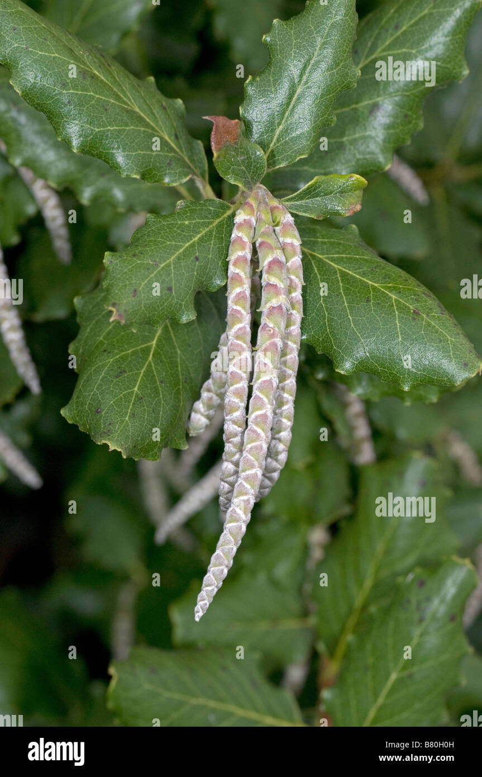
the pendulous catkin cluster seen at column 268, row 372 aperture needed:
0.022 meters
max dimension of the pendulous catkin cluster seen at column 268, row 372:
0.117 meters
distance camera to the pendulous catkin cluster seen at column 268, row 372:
0.275 meters
